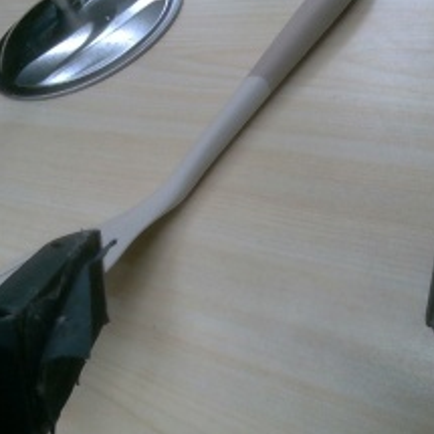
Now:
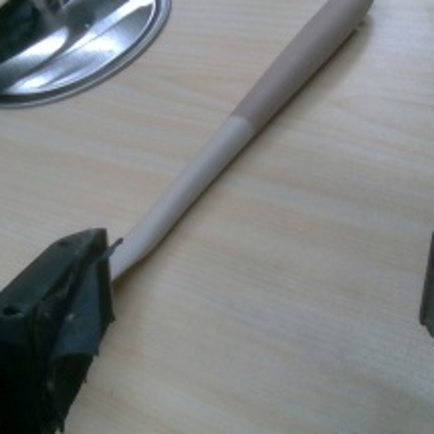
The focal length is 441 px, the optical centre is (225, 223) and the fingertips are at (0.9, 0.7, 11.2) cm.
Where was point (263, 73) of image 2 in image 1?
[274, 38]
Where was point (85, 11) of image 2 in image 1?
[106, 5]
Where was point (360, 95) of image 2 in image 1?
[368, 49]
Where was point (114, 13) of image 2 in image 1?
[132, 6]
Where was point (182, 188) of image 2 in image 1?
[205, 145]
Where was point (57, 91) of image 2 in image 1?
[84, 79]
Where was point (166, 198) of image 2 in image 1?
[190, 156]
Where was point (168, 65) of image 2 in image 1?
[185, 45]
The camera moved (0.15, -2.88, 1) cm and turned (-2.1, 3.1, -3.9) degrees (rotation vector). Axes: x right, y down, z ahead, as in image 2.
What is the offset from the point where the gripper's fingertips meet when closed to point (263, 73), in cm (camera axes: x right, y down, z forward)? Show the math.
Match in image 1: (274, 38)
Lens distortion: small
Corrected for the turn = (274, 38) rotated by (2.1, -3.1, 3.9) degrees = (264, 23)
Disparity in y = 23 - 73 = -50 px
Pixels from centre = 23 - 223 = -200 px
Depth = (focal length * move down - pixels from centre * move ahead) / disparity = (441 * (-2.88) - (-200) * 1) / (-50) = (-1270.08 - (-200)) / (-50) = -1070.08 / (-50) = 21.4 cm
Right of the camera = (x - centre x) * depth / focal length = (263 - 225) * 21.4 / 441 = 1.8 cm
Down from the camera = (y - centre y) * depth / focal length = (73 - 223) * 21.4 / 441 = -7.3 cm
Offset = (right, down, depth) - fingertips = (1.8, -7.3, 21.4) - (0.9, 0.7, 11.2) = (0.9, -8.0, 10.2) cm
Is that point where the fingertips would close? no
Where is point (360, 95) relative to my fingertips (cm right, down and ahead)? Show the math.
Match in image 1: (368, 49)
Lens distortion: small
Corrected for the turn = (368, 49) rotated by (2.1, -3.1, 3.9) degrees = (356, 43)
Disparity in y = 43 - 95 = -52 px
Pixels from centre = 43 - 223 = -180 px
Depth = (focal length * move down - pixels from centre * move ahead) / disparity = (441 * (-2.88) - (-180) * 1) / (-52) = (-1270.08 - (-180)) / (-52) = -1090.08 / (-52) = 21.0 cm
Right of the camera = (x - centre x) * depth / focal length = (360 - 225) * 21.0 / 441 = 6.4 cm
Down from the camera = (y - centre y) * depth / focal length = (95 - 223) * 21.0 / 441 = -6.1 cm
Offset = (right, down, depth) - fingertips = (6.4, -6.1, 21.0) - (0.9, 0.7, 11.2) = (5.5, -6.8, 9.8) cm
Is that point where the fingertips would close? no
